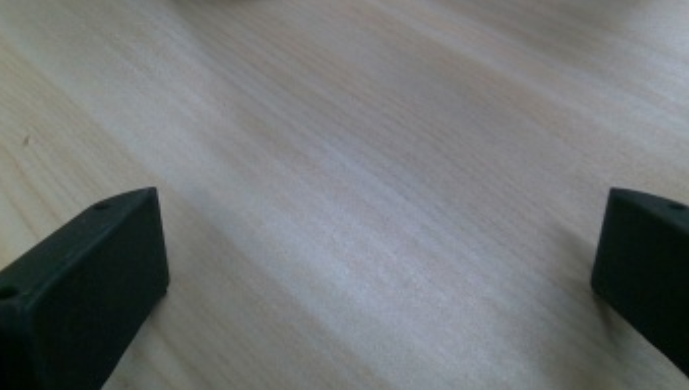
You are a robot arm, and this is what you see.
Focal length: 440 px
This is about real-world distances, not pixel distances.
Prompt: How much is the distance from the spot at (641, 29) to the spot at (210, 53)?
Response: Roughly 0.112 meters

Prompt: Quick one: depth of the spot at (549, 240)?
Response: Roughly 0.090 meters

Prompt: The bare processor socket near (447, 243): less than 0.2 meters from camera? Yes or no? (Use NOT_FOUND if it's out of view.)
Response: NOT_FOUND

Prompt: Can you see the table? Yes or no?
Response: Yes

